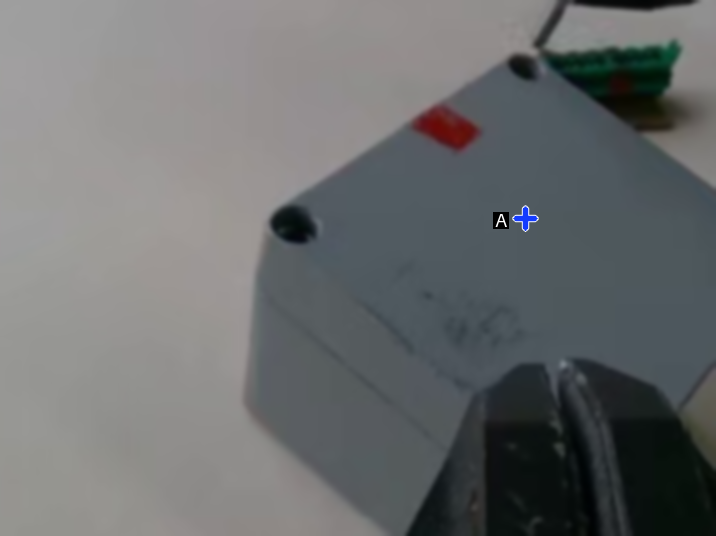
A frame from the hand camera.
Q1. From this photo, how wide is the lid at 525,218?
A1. About 6.9 centimetres.

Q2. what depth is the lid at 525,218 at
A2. 16.8 centimetres.

